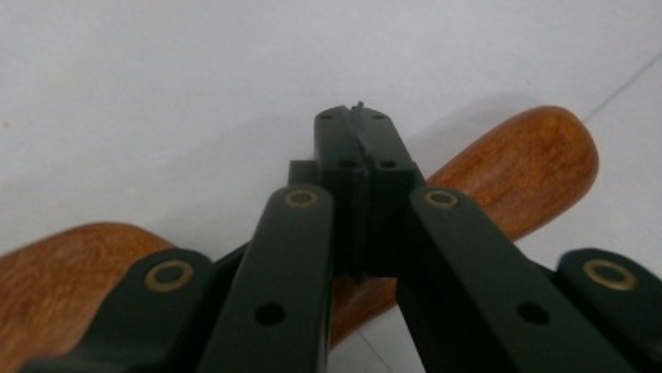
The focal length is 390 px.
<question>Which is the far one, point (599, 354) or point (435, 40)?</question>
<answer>point (435, 40)</answer>
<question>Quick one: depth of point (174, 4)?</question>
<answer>about 111 millimetres</answer>
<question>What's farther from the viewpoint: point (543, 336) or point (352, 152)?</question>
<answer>point (352, 152)</answer>
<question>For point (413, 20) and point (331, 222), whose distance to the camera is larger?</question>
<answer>point (413, 20)</answer>
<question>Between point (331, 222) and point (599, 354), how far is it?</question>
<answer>about 42 millimetres</answer>
